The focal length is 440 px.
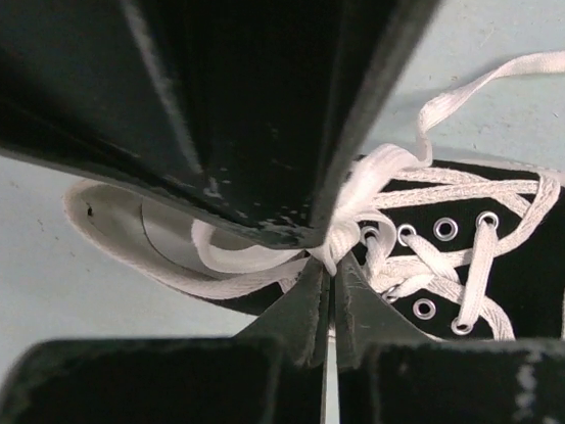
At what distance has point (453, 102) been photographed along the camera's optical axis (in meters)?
0.197

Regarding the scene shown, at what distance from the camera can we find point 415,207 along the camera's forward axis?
15.6 cm

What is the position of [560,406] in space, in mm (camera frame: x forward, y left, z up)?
(29, -20, -14)

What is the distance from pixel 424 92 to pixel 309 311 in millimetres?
151

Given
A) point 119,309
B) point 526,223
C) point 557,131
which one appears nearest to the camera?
point 526,223

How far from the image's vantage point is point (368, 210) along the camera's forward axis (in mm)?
154

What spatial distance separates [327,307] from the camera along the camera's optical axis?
9.2 cm

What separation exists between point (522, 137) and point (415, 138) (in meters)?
0.049

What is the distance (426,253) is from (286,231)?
0.082 m

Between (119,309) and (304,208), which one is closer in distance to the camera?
(304,208)

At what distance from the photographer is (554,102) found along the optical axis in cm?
18.2

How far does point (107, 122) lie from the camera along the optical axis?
61mm

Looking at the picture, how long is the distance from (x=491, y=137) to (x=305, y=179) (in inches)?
6.04

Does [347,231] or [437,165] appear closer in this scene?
[347,231]

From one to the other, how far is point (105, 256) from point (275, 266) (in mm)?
161

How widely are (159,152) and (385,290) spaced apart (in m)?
0.110

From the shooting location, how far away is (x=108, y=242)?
17.5cm

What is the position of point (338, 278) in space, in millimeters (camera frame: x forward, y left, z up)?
(112, -15, -17)

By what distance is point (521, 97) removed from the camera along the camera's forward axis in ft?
0.613

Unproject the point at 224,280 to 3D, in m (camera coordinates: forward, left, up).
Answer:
(0.170, 0.021, -0.026)

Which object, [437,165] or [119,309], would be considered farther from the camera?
[119,309]

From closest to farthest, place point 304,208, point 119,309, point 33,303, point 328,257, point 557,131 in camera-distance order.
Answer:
point 304,208 < point 328,257 < point 557,131 < point 119,309 < point 33,303

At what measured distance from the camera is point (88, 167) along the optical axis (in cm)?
6.6
